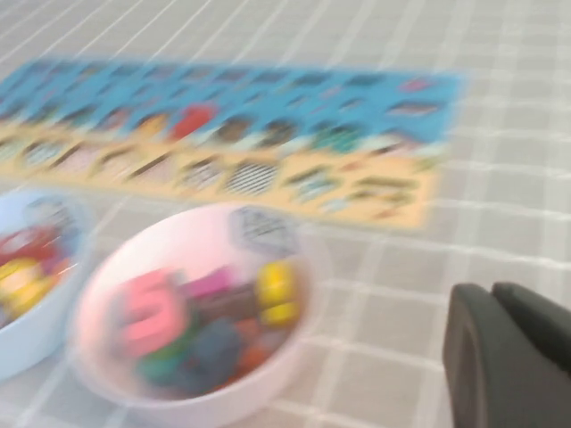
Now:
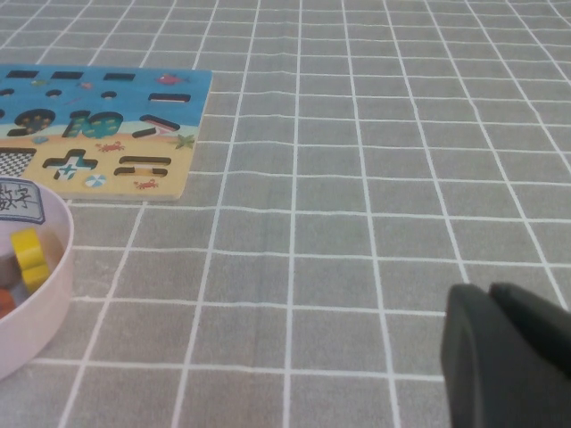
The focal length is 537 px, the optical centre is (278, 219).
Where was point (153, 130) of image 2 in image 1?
[400, 146]
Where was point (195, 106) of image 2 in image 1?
[444, 118]
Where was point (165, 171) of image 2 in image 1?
[410, 197]
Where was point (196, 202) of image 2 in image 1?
[443, 239]
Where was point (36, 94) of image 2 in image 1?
[282, 101]
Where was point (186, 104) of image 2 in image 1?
[434, 115]
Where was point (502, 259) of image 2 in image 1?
out of view
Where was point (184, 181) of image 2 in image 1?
[429, 210]
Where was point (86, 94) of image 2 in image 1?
[329, 101]
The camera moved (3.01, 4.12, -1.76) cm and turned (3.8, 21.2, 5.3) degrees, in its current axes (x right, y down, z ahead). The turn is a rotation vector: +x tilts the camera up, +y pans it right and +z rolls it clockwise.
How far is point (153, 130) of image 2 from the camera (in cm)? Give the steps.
Match in image 1: (400, 146)
Lens distortion: small
Without the rotation = (400, 146) rotated by (-3.8, -21.2, -5.3) degrees = (193, 181)
Parallax in y = 181 - 130 = 51 px
Pixels from centre = 181 - 219 = -38 px
Depth = (focal length * move down - pixels from centre * move ahead) / parallax = (537 * 4.12 - (-38) * (-1.76)) / 51 = (2212.44 - 66.88) / 51 = 2145.56 / 51 = 42.1 cm
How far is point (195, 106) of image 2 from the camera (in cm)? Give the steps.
Match in image 1: (444, 118)
Lens distortion: small
Without the rotation = (444, 118) rotated by (-3.8, -21.2, -5.3) degrees = (232, 153)
Parallax in y = 153 - 106 = 47 px
Pixels from centre = 153 - 219 = -66 px
Depth = (focal length * move down - pixels from centre * move ahead) / parallax = (537 * 4.12 - (-66) * (-1.76)) / 47 = (2212.44 - 116.16) / 47 = 2096.28 / 47 = 44.6 cm
